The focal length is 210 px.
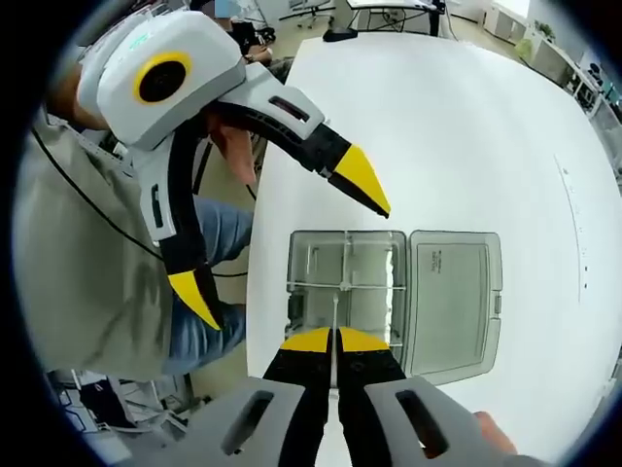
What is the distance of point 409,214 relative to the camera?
23.5 cm

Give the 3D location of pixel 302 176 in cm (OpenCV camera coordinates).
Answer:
(-3.3, -8.4, 27.8)

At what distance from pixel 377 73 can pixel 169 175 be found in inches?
16.31

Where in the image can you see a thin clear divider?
(335, 309)

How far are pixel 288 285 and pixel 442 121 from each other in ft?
1.09

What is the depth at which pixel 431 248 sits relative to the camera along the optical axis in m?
0.19

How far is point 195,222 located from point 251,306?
17.4cm

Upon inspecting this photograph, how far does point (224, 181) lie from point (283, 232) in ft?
3.88

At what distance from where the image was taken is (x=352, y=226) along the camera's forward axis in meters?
0.25

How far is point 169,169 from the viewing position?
88mm

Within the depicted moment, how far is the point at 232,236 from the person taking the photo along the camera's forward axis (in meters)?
0.48

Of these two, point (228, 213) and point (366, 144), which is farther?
point (228, 213)

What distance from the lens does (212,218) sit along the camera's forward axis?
16.48 inches

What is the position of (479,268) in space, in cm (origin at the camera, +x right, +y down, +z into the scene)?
(17.5, 3.6, 18.5)

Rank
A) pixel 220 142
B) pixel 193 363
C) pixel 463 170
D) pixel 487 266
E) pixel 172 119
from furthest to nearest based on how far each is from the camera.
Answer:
1. pixel 193 363
2. pixel 463 170
3. pixel 487 266
4. pixel 220 142
5. pixel 172 119

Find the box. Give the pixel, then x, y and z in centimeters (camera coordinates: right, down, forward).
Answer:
[345,263], at (2.2, 3.1, 23.7)

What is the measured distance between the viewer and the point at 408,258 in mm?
185

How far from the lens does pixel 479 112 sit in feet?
0.80
